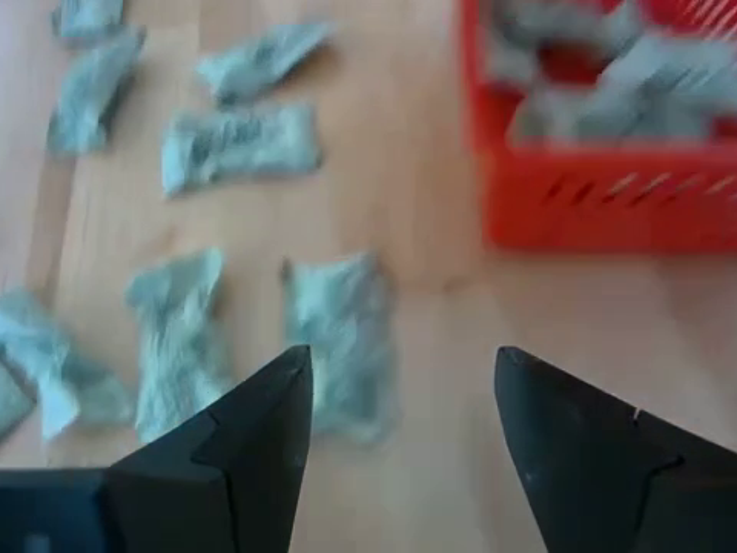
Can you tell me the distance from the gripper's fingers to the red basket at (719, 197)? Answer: 0.079 m.
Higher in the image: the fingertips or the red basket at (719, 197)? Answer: The red basket at (719, 197).
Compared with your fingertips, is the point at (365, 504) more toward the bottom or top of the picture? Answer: Bottom.
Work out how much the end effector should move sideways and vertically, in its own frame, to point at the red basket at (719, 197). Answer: 0.069 m to the right; 0.035 m up.
